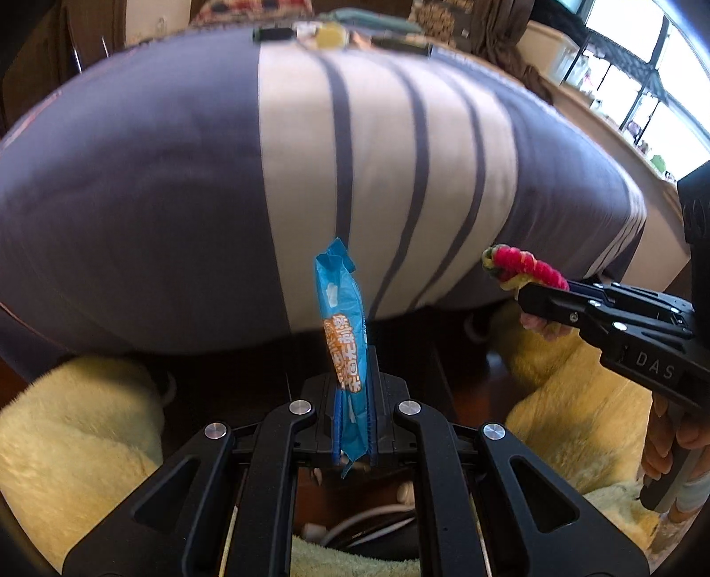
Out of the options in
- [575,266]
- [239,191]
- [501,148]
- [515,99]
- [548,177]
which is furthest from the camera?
[575,266]

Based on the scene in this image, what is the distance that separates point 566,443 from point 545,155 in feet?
1.038

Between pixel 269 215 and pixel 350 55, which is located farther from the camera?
pixel 350 55

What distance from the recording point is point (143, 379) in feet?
1.012

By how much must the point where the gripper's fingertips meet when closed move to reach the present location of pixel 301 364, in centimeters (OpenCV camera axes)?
(-6.3, 5.7, 17.8)

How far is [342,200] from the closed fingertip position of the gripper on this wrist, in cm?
9.5

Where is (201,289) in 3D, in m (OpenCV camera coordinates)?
(-0.122, 0.002, 0.191)

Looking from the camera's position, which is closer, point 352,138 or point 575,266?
point 352,138

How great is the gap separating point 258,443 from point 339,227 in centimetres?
14.6

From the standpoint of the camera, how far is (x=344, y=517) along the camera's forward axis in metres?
0.363

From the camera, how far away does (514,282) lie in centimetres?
14.9

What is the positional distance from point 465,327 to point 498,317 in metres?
0.121

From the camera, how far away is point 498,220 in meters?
0.216

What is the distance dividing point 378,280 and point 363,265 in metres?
0.034

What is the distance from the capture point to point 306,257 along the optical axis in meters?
0.196

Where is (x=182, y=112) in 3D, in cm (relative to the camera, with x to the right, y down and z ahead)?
(-9.9, -9.9, 10.9)

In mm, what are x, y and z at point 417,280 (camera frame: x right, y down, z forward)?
(62, -6, 275)

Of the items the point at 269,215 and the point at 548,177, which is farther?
the point at 548,177

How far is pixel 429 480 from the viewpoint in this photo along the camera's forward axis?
0.161ft

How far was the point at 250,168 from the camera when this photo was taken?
135 millimetres

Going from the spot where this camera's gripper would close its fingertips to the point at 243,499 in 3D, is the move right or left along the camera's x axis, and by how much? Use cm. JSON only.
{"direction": "left", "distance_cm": 2.4}

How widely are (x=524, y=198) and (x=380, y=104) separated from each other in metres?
0.155

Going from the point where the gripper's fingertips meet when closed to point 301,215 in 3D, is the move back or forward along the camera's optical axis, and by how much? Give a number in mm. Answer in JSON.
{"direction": "forward", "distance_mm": 34}

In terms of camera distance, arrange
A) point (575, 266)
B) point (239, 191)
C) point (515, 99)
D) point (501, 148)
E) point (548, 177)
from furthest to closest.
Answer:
point (575, 266), point (515, 99), point (548, 177), point (501, 148), point (239, 191)

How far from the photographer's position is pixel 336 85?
0.440ft

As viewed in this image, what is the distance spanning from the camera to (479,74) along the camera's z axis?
0.285 metres

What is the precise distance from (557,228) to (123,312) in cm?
45.7
